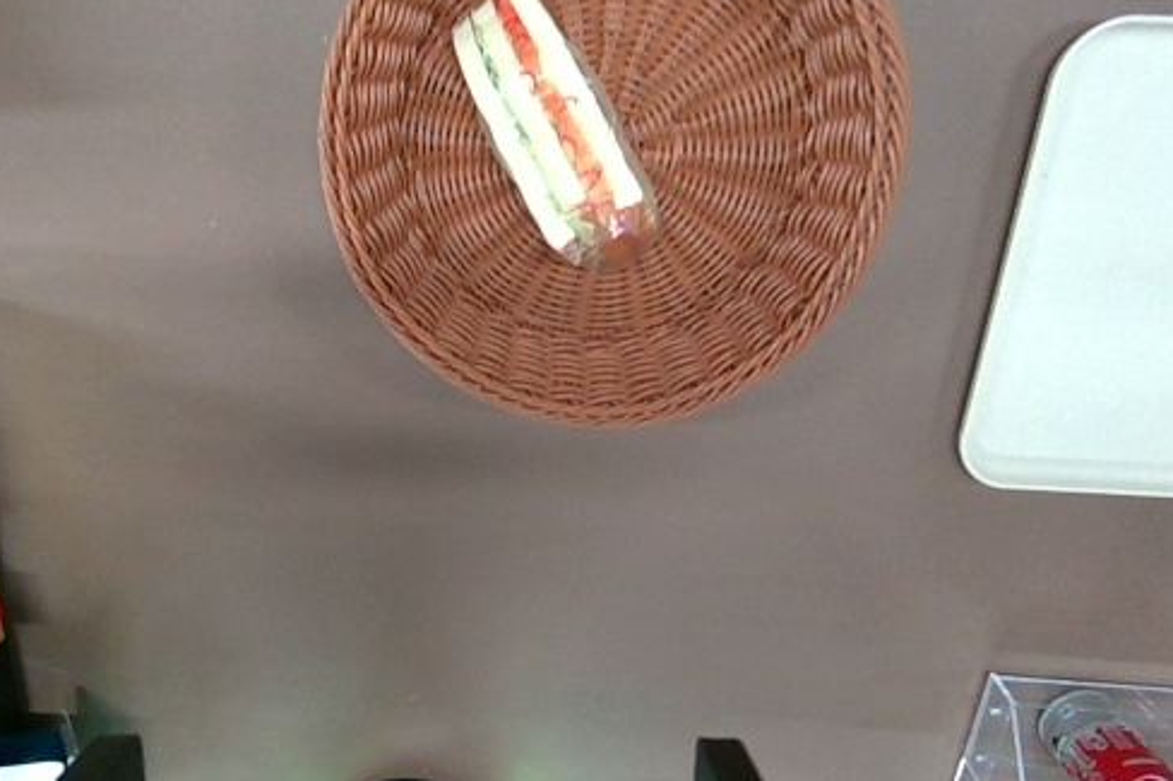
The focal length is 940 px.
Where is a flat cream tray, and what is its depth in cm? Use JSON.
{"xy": [1140, 296], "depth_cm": 53.0}
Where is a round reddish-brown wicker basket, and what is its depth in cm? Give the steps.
Pixel: (779, 224)
Edge pixels: (320, 144), (904, 144)
Size in pixels = 904 - 320 = 584 px
Real size: about 29.0 cm
Depth = focal length * real size / size in pixels = 940 * 29.0 / 584 = 46.7 cm
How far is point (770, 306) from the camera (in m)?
0.510
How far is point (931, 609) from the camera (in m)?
0.624
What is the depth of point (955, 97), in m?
0.495
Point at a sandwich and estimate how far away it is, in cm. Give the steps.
Pixel: (556, 118)
Edge pixels: (496, 153), (598, 96)
Size in pixels = sqrt((598 - 496)^2 + (153 - 96)^2) = 117 px
Real size: about 5.3 cm
Depth = focal length * real size / size in pixels = 940 * 5.3 / 117 = 42.6 cm
